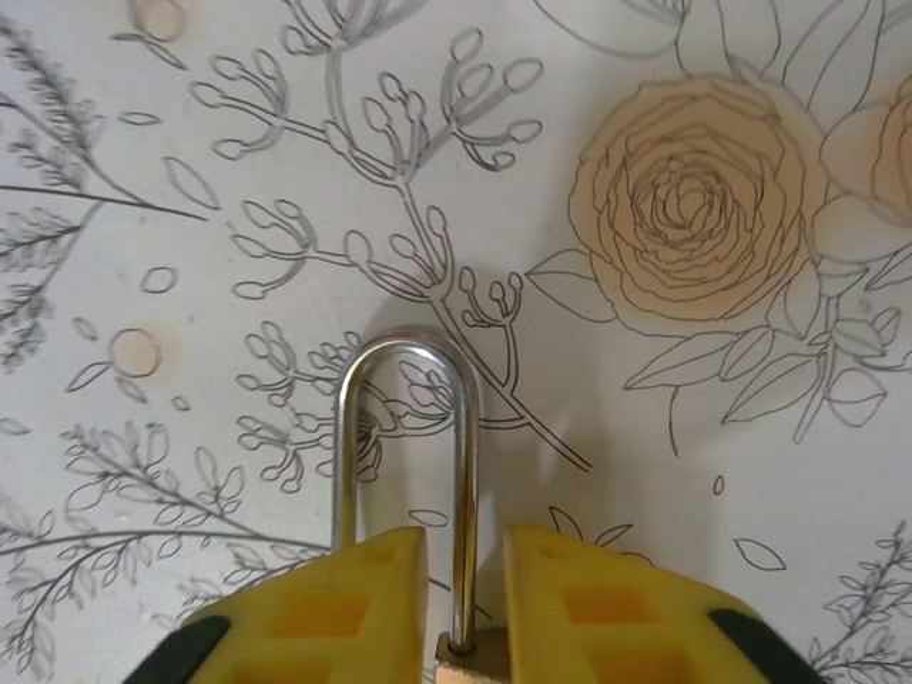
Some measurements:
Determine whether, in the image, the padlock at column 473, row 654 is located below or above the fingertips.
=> below
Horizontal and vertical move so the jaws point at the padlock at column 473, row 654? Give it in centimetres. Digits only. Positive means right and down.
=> 0.1, 2.0
